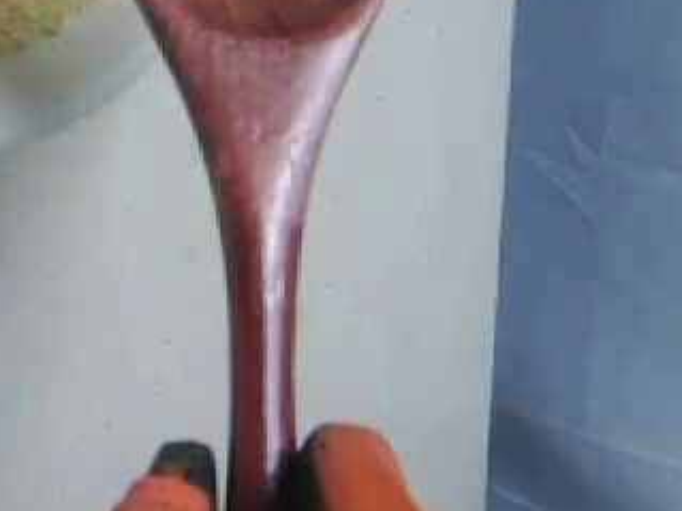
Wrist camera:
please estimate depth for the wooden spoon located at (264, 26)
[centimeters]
11.6
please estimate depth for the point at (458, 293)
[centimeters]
53.7
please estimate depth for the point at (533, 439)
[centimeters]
78.6
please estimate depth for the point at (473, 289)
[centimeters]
55.3
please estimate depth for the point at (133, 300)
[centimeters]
30.9
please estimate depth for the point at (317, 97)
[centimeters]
11.7
